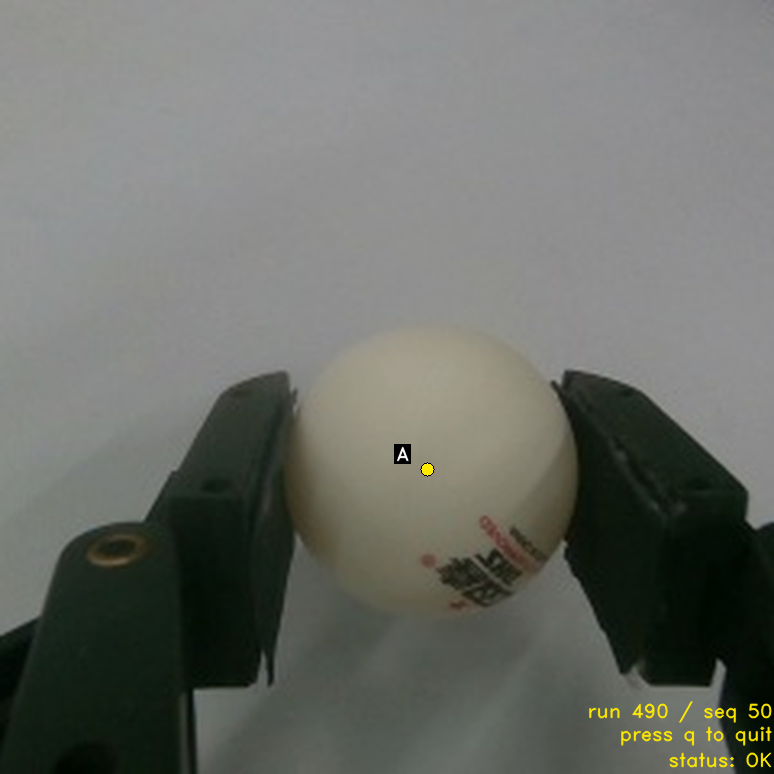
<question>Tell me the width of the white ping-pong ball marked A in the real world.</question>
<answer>3.1 centimetres</answer>
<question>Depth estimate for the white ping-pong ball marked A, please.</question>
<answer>7.0 centimetres</answer>
